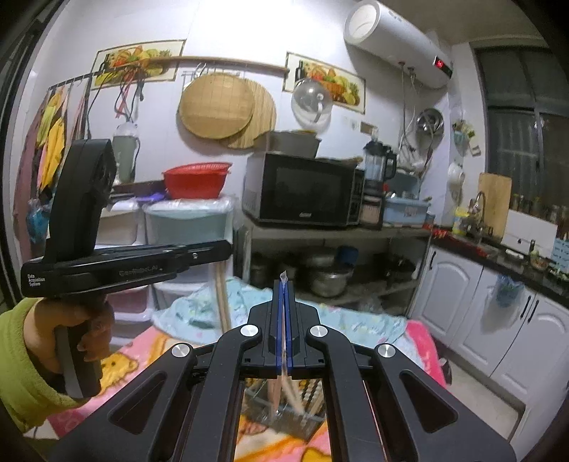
<question>Looking at this photo, what's the depth of the basket at <295, 419>? Write "null" for anything that's not in the picture.</question>
<answer>24.1 cm</answer>
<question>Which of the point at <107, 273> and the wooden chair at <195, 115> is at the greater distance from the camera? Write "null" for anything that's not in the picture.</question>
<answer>null</answer>
